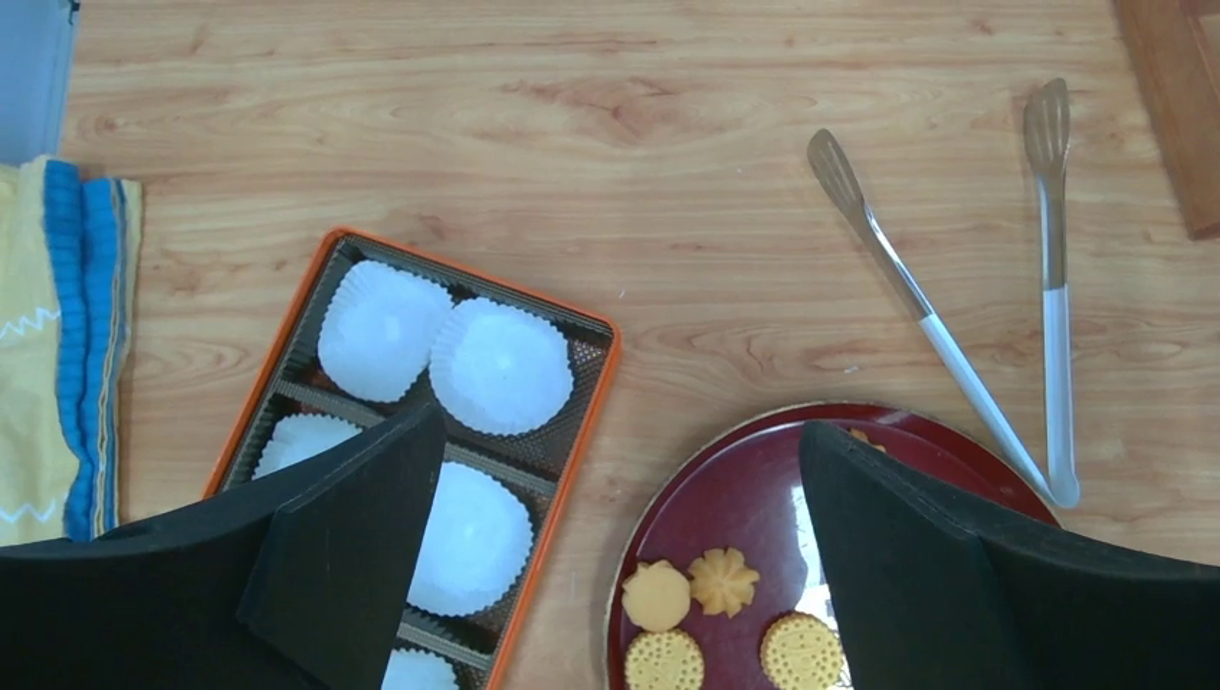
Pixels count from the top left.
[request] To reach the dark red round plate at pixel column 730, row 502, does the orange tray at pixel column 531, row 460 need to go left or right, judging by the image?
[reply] right
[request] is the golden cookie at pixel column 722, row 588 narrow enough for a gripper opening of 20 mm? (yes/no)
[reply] no
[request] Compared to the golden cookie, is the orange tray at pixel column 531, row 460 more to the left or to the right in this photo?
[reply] left
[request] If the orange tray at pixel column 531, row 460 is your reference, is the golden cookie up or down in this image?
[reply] down
